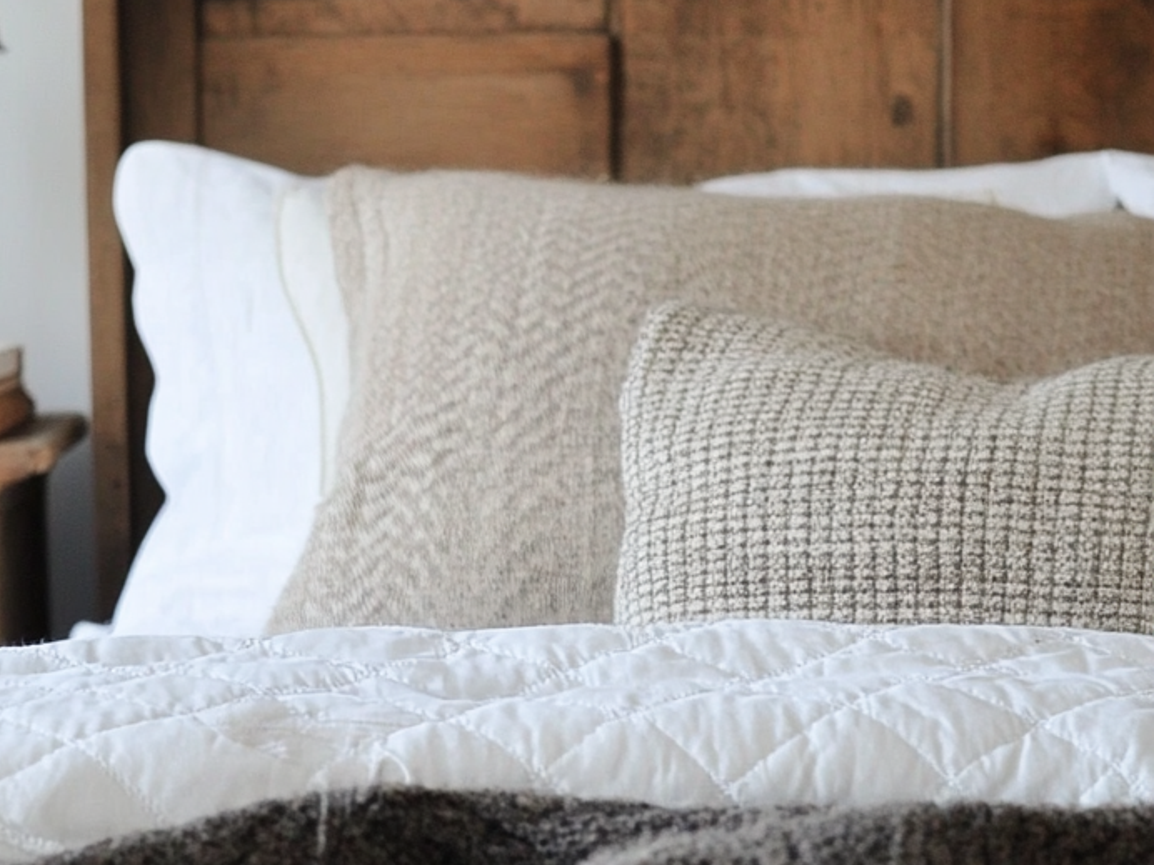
The headboard post appears at a camera distance of 2.6 meters.
From the viewpoint of this photo, the white pillow near 220,387 is 2.4 meters away.
Of pixel 856,97 and pixel 657,725, the camera is closer to pixel 657,725.
The estimated depth of pixel 260,97 from the camera is 2.6 meters.
